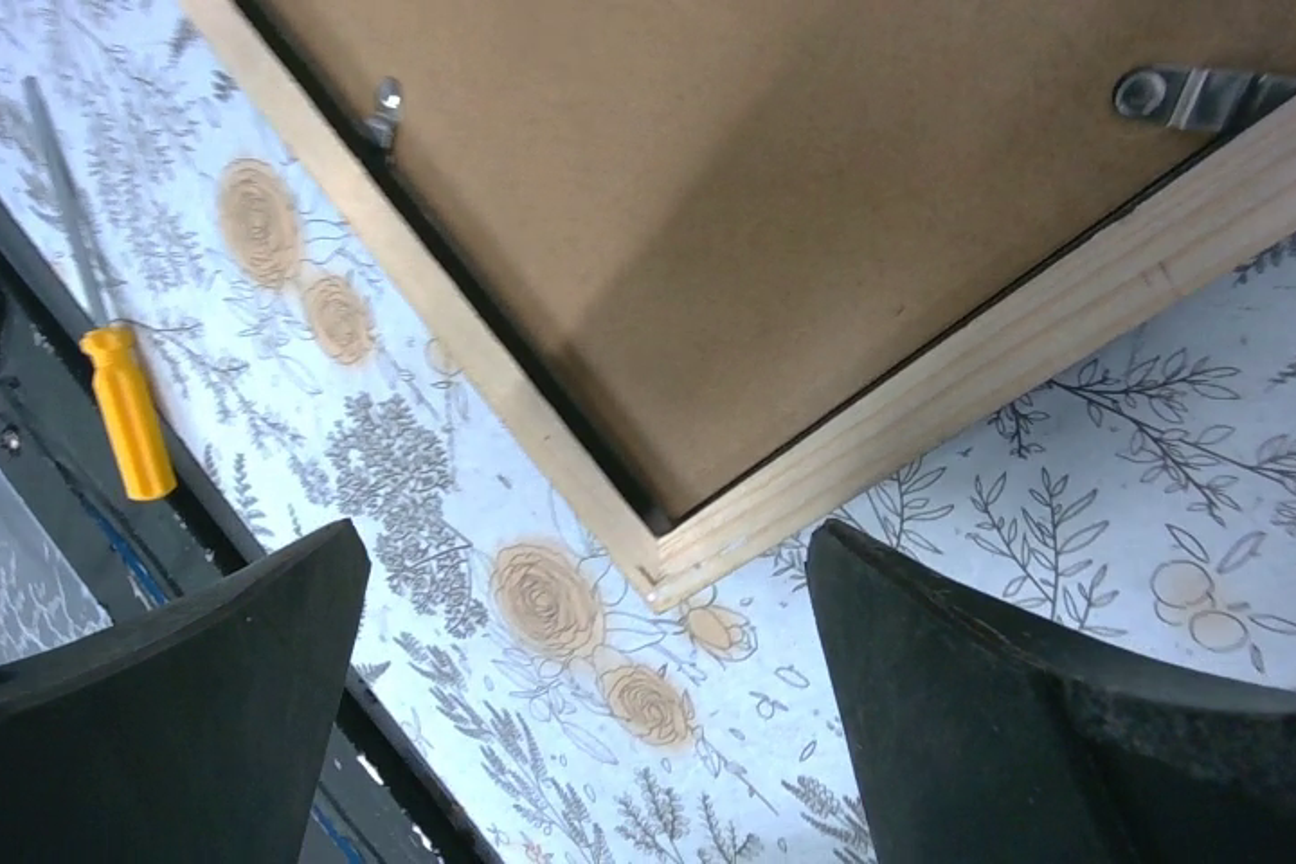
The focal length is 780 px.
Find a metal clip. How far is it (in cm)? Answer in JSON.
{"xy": [1194, 99], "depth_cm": 10.9}
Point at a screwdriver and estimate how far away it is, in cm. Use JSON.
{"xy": [123, 395], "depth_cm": 30.0}
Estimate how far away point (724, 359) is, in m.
0.16
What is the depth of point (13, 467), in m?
0.40
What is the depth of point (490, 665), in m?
0.26
